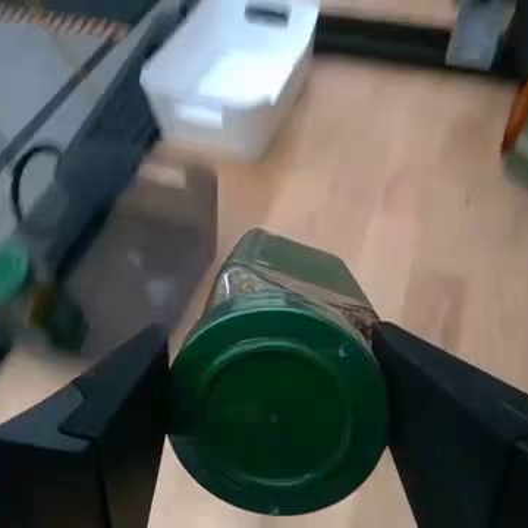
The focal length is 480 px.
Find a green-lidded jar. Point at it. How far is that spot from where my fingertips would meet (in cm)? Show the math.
Where the fingertips would meet: at (269, 351), depth ~ 11.0 cm
Green-lidded jar: at (277, 434), depth ~ 8.8 cm
Ahead = object depth - fingertip depth = 8.8 - 11.0 = -2.2 cm
Right of the fingertips ~ 0.0 cm
Down from the fingertips ~ 1.2 cm
Total distance = sqrt(ahead**2 + right**2 + down**2) = sqrt((-2.2)**2 + 0.0**2 + 1.2**2) = 2.5 cm
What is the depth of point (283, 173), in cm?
49.6
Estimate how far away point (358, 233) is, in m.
0.444
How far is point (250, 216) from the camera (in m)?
0.469
